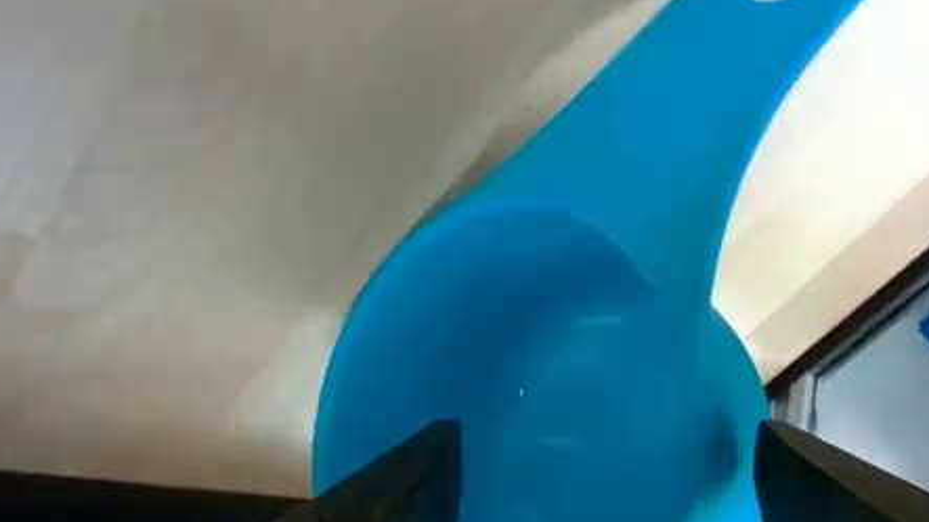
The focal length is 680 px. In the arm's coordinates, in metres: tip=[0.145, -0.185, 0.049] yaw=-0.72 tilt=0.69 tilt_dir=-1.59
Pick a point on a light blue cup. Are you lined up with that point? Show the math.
Light blue cup: at (533, 330)
Spot straight below the gripper: (510, 308)
Offset right in the picture ≈ 0.003 m
Offset up in the picture ≈ -0.004 m
Picture right, in the arm's axes = (cos(yaw), sin(yaw)) = (cos(-0.72), sin(-0.72)) = (0.752, -0.659)
Picture up, in the arm's axes = (-sin(yaw), cos(yaw)) = (0.659, 0.752)
Move = offset right × picture right + offset up × picture up = 0.003 × (0.752, -0.659) + (-0.004) × (0.659, 0.752) = (0.000, -0.005) m
New position = tip + move = (0.145, -0.185) + (0.000, -0.005) = (0.145, -0.190) m
Length of the move = √(0.000² + (-0.005)²) = 0.005 m
Lined up (within 0.02 m)? 0.005 < 0.02, so yes
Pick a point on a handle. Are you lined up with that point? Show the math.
Handle: at (636, 160)
Spot straight below the gripper: (510, 308)
Offset right in the picture ≈ 0.030 m
Offset up in the picture ≈ 0.021 m
Picture right, in the arm's axes = (cos(yaw), sin(yaw)) = (cos(-0.72), sin(-0.72)) = (0.752, -0.659)
Picture up, in the arm's axes = (-sin(yaw), cos(yaw)) = (0.659, 0.752)
Move = offset right × picture right + offset up × picture up = 0.030 × (0.752, -0.659) + 0.021 × (0.659, 0.752) = (0.036, -0.004) m
New position = tip + move = (0.145, -0.185) + (0.036, -0.004) = (0.181, -0.189) m
Length of the move = √(0.036² + (-0.004)²) = 0.036 m
Lined up (within 0.02 m)? 0.036 ≥ 0.02, so no
